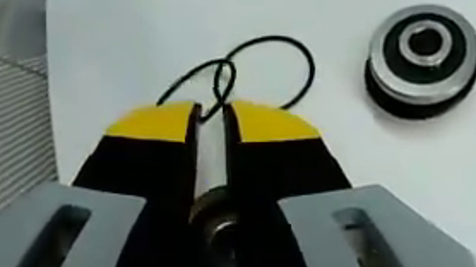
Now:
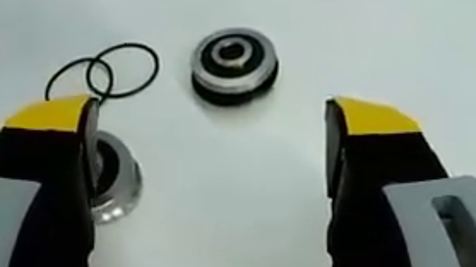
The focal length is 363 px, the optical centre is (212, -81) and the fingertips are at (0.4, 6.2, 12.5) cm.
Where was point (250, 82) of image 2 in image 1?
[450, 87]
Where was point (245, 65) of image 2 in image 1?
[444, 63]
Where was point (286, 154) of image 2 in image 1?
out of view
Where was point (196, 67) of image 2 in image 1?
[375, 66]
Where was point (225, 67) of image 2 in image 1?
[418, 66]
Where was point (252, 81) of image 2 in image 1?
[452, 85]
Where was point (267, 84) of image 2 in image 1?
[468, 88]
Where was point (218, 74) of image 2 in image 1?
[407, 76]
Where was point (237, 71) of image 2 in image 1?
[433, 71]
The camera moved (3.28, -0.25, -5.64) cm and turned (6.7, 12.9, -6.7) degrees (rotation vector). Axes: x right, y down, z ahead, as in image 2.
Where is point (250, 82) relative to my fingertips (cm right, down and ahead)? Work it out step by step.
Match in image 1: (450, 87)
Lens distortion: too large to triangulate
Estimated depth ≈ 15.4 cm
Right of the camera ≈ 1.8 cm
Down from the camera ≈ 7.5 cm
Offset = (right, down, depth) - fingertips = (1.8, 7.5, 15.4) - (0.4, 6.2, 12.5) = (1.4, 1.3, 2.9) cm
Between the fingers? no
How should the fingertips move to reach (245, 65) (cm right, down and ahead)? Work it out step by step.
Match in image 1: (444, 63)
Lens distortion: too large to triangulate
Estimated depth ≈ 16.1 cm
Right of the camera ≈ 1.6 cm
Down from the camera ≈ 6.9 cm
Offset = (right, down, depth) - fingertips = (1.6, 6.9, 16.1) - (0.4, 6.2, 12.5) = (1.2, 0.7, 3.6) cm
Between the fingers? no
